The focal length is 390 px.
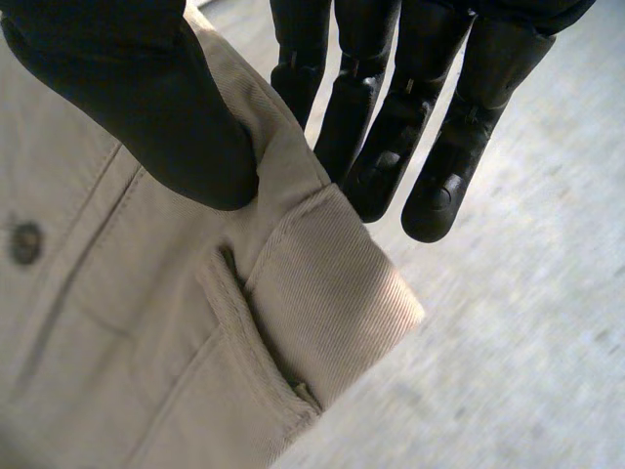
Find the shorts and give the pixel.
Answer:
[195,323]

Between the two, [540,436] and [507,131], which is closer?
[540,436]

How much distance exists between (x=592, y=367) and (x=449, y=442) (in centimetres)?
26.5

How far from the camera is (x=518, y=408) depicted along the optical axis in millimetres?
569

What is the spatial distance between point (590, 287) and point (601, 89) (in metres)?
0.43

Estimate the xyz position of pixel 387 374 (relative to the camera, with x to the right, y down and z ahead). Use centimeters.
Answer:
(11.5, 21.1, 56.3)

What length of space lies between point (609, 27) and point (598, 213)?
0.46 metres

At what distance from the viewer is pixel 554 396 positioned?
580mm

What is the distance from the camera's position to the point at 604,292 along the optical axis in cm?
64.0

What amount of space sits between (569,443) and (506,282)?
24.4 centimetres

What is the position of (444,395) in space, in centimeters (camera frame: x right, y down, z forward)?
(20.0, 24.2, 56.4)

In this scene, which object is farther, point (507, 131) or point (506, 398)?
point (507, 131)

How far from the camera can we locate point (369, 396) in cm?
55.1

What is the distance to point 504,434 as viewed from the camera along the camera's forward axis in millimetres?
554

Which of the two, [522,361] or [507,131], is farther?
[507,131]

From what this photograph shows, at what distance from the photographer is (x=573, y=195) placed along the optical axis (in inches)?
27.59

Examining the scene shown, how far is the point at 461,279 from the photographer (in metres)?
0.63

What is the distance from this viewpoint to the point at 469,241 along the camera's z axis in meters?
0.66
